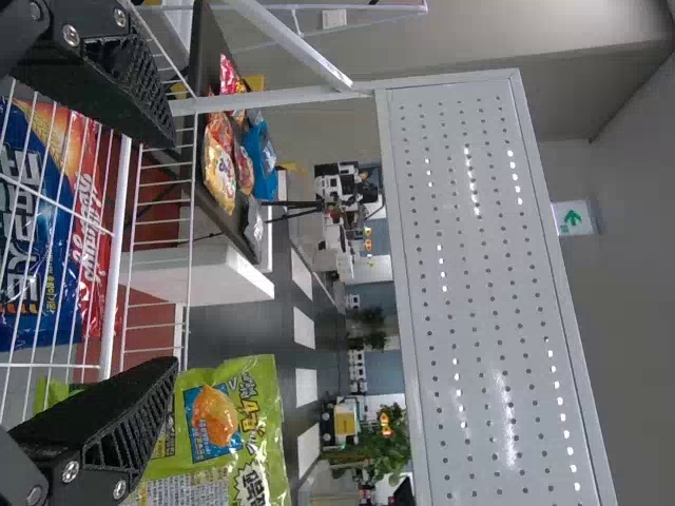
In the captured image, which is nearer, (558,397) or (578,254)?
(558,397)

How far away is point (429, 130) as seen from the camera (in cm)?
52.1

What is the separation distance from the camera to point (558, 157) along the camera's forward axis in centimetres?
260.5

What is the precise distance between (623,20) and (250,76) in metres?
1.742

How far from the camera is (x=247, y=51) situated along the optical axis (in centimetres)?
192.3

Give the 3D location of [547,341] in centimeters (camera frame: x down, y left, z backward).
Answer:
(9.7, -21.9, -44.0)

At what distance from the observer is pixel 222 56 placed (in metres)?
1.433

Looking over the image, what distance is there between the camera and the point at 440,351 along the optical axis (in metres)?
0.445

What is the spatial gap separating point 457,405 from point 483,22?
2.048 metres

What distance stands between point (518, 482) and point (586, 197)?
255.4 cm

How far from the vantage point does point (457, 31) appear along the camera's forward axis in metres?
1.962

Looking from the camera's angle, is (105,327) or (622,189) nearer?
(105,327)

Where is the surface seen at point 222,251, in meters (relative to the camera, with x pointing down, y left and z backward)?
(0.004, 0.568, -1.965)

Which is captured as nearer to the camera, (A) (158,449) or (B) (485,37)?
(A) (158,449)

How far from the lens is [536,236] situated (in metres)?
0.470

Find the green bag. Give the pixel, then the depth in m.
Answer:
(237, 415), 0.421 m

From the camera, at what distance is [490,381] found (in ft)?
1.422

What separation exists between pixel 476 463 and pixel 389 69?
6.167 feet
